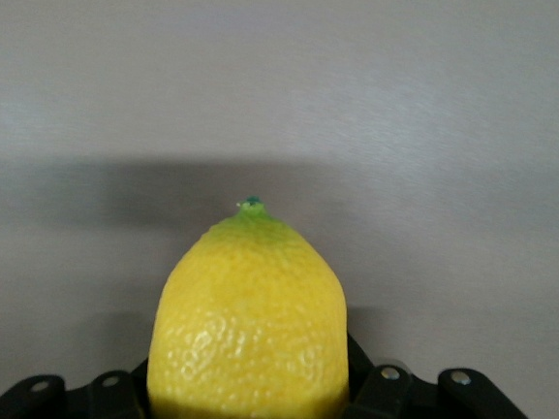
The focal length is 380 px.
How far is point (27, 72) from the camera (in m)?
0.16
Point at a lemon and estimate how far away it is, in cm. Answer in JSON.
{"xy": [249, 349], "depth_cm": 8.9}
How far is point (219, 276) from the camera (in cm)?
9.7
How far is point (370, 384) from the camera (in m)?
0.11
